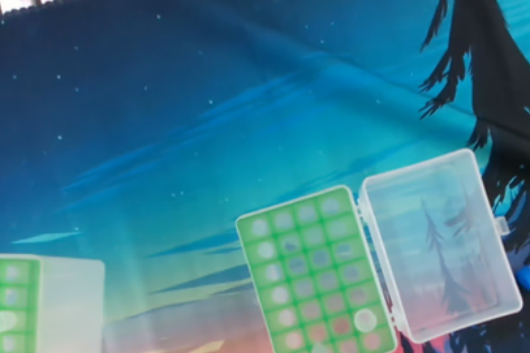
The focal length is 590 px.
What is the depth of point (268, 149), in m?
0.558
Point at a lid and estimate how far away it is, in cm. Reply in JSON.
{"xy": [435, 228], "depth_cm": 54.9}
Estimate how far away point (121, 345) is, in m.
0.554
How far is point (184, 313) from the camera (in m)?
0.554
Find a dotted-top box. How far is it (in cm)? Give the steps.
Position in the image: (302, 237)
Edge pixels: (259, 301), (372, 267)
Size in pixels = sqrt((372 - 259)^2 + (301 - 267)^2) = 118 px
Physical size ≈ 8.5 cm
Depth = focal length * physical size / size in pixels = 590 * 8.5 / 118 = 42.5 cm
